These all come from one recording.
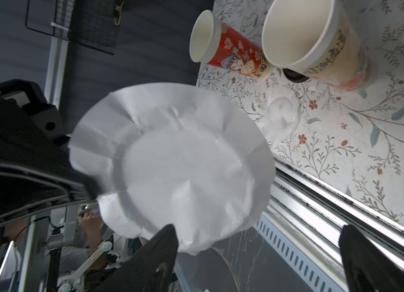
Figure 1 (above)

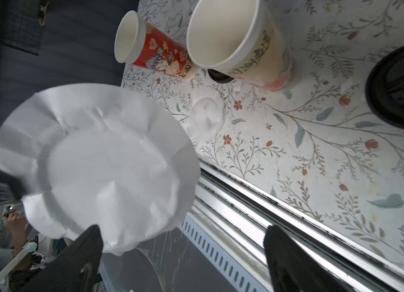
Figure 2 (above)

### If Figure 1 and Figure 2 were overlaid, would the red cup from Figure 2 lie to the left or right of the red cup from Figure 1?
left

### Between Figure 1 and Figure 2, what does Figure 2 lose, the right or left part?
left

